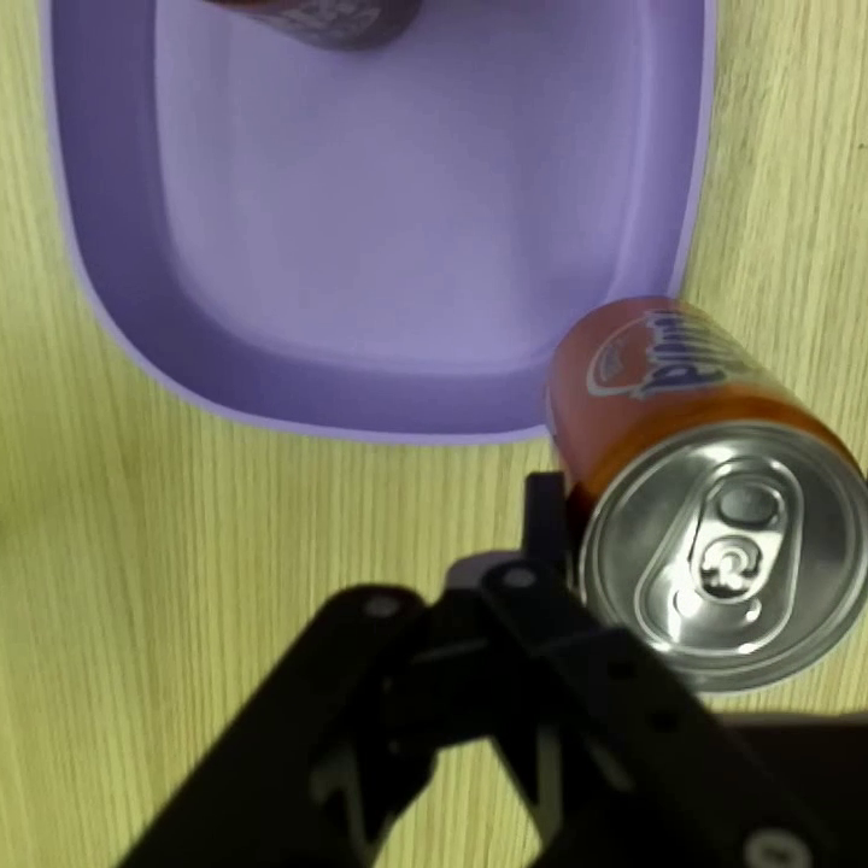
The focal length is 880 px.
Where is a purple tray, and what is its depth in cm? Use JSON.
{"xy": [359, 218], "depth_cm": 28.4}
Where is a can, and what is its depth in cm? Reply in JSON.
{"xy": [723, 510], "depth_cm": 15.4}
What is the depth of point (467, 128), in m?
0.28
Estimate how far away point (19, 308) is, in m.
0.29
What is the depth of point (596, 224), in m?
0.28
